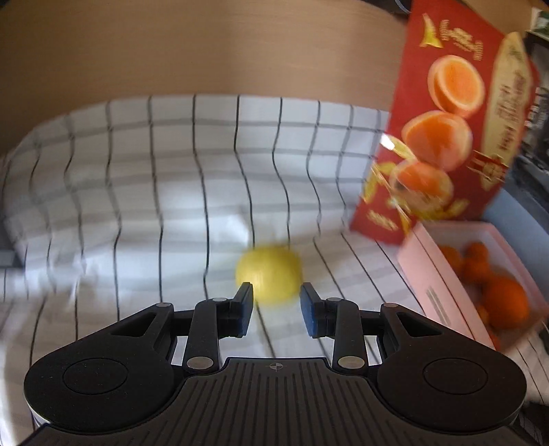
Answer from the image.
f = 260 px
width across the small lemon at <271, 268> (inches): 2.4
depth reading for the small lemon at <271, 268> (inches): 8.7
